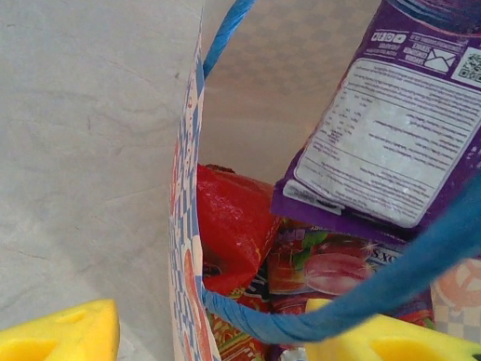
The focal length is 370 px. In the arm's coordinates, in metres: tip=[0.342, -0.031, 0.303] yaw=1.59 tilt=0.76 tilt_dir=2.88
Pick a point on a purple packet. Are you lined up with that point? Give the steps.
Purple packet: pixel (417, 116)
Where the gripper would land if lowered vertically: (137, 292)
Gap right in the image ≈ 0.091 m
Gap up in the image ≈ 0.073 m
Image right, in the arm's axes = (cos(yaw), sin(yaw)) = (cos(1.59), sin(1.59)) = (-0.019, 1.000)
Image up, in the arm's axes = (-sin(yaw), cos(yaw)) = (-1.000, -0.019)
Move = gap right × image right + gap up × image up = 0.091 × (-0.019, 1.000) + 0.073 × (-1.000, -0.019) = (-0.075, 0.090) m
Goal = tip + move = (0.342, -0.031) + (-0.075, 0.090) = (0.267, 0.059) m
Distance to move = √((-0.075)² + 0.090²) = 0.117 m
Lined up (within 0.02 m)? 0.117 ≥ 0.02, so no
